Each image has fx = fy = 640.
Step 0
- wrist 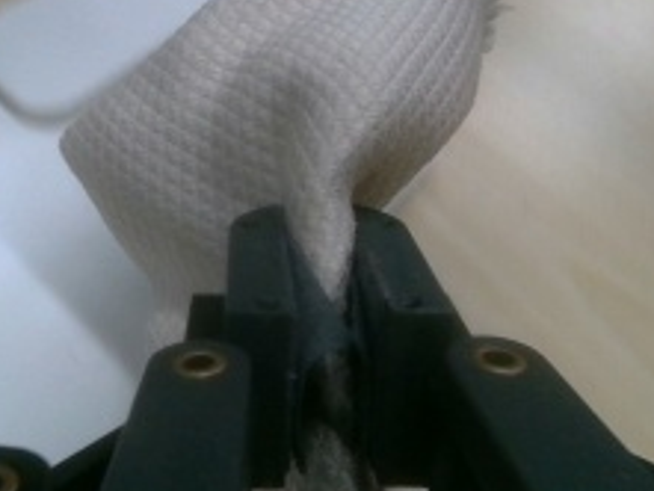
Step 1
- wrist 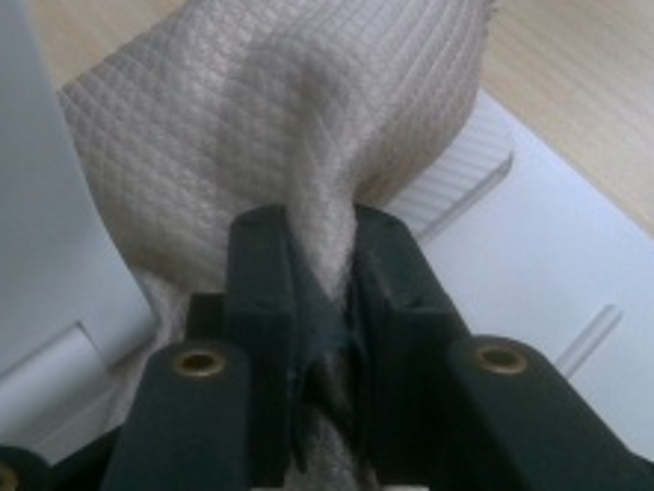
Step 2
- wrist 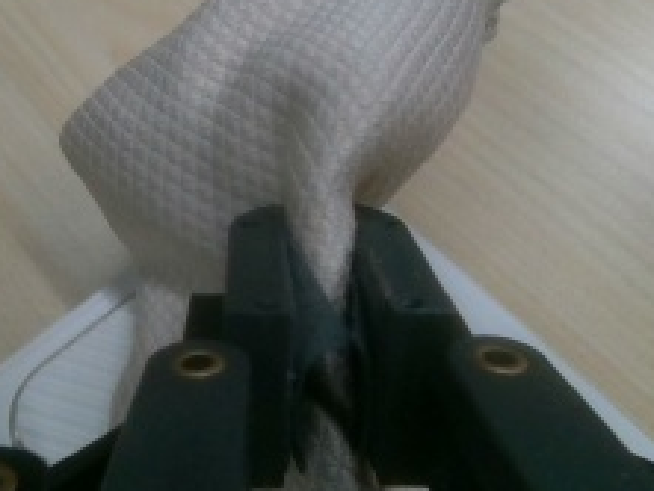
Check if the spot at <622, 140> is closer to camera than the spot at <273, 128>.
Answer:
Nope
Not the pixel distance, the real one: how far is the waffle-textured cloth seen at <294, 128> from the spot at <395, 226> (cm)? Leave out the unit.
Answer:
2.0
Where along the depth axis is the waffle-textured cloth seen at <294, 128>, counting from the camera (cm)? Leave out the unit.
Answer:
9.3
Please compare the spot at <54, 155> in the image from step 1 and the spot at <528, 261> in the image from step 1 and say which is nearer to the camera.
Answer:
spot at <54, 155> in the image from step 1
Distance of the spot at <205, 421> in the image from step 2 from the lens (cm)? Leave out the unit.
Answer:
5.9
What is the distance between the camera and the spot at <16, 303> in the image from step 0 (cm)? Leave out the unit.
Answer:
13.7
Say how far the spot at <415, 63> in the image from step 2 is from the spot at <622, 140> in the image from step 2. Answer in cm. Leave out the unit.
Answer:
13.4
